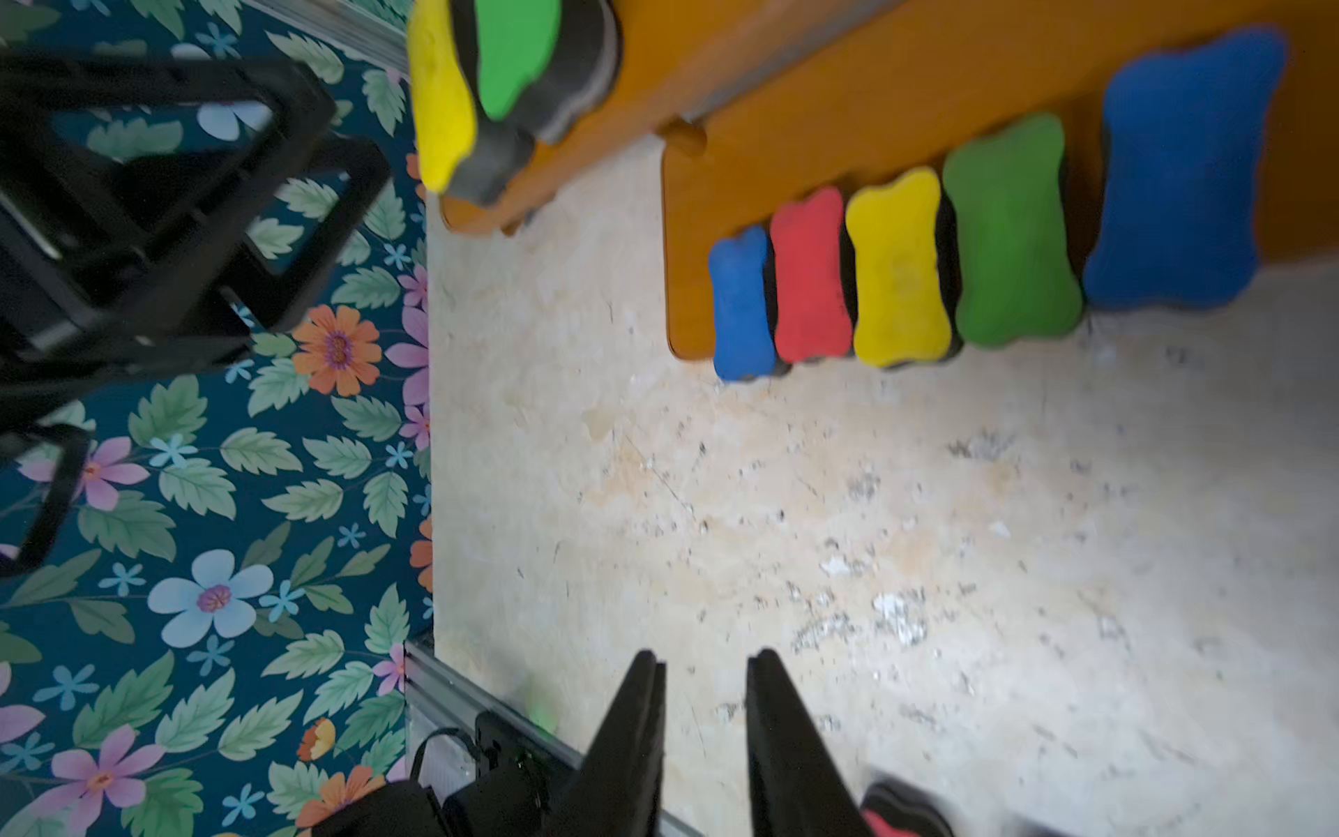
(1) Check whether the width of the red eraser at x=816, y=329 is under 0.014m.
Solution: no
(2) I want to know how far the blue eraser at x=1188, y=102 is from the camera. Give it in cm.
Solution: It's roughly 14cm from the lens.
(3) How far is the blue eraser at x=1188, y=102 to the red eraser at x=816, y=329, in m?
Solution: ~0.12m
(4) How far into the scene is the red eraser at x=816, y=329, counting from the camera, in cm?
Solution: Estimated at 21cm.
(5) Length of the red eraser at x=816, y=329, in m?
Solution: Somewhere around 0.07m.
